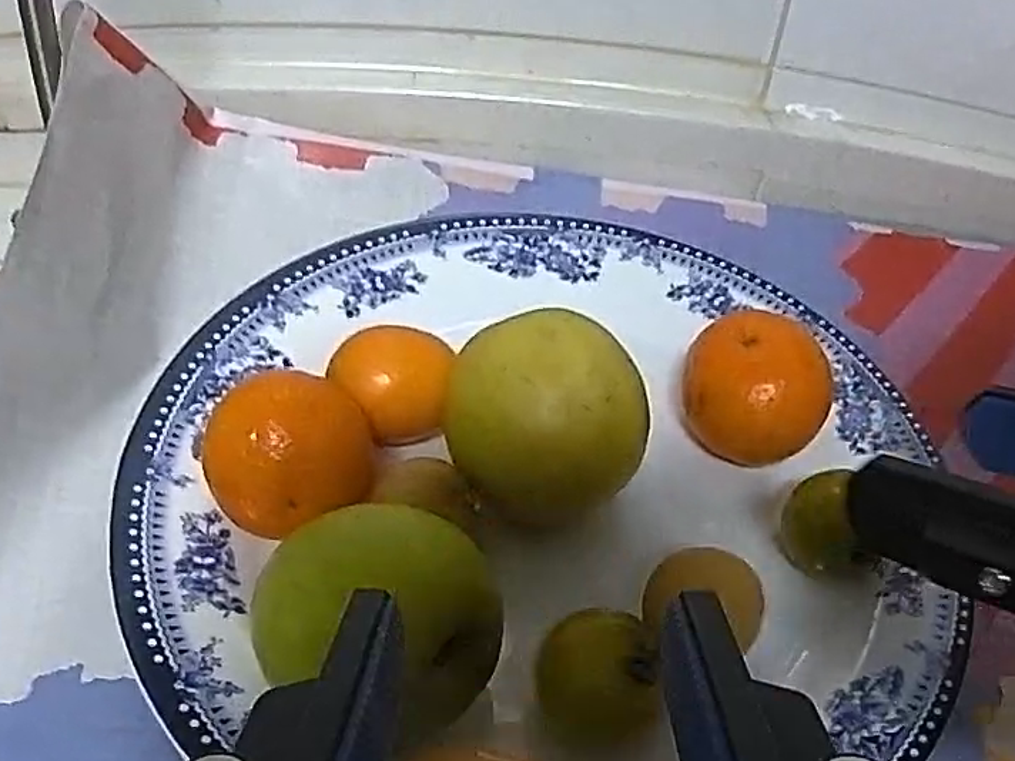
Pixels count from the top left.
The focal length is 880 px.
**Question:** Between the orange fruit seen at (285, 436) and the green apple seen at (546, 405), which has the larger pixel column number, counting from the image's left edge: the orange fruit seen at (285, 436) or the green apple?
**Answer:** The green apple.

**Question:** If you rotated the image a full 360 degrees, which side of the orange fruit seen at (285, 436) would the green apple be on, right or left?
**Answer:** Right.

